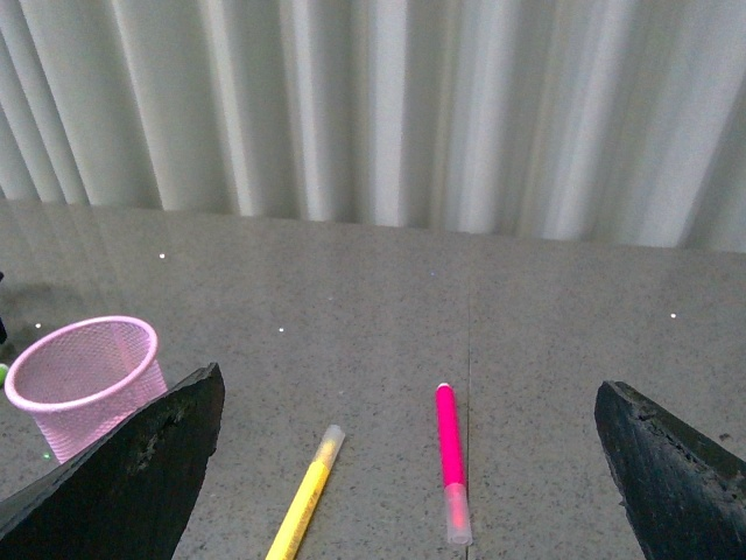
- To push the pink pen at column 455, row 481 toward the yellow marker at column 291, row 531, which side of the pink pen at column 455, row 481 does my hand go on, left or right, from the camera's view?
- Right
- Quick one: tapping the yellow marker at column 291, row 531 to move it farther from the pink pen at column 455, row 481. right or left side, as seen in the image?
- Right
